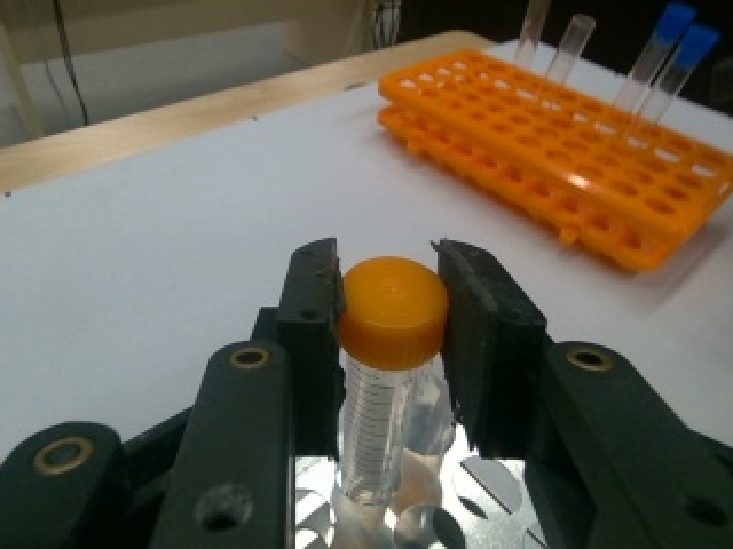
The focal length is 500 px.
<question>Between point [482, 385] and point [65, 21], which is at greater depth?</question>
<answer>My answer is point [65, 21].</answer>
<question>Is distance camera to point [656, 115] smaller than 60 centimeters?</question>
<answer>Yes</answer>
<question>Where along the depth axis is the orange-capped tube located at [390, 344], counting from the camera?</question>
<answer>Close to 9.6 centimeters.</answer>
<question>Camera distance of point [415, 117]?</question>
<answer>Looks like 40.3 centimeters.</answer>
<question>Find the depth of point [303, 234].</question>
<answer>32.8 centimeters.</answer>
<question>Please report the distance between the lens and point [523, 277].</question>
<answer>Maybe 31.8 centimeters.</answer>
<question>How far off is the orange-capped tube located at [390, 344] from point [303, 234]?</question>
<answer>Around 24.0 centimeters.</answer>
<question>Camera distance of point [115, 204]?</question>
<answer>Point [115, 204] sits about 33.1 centimeters away.</answer>
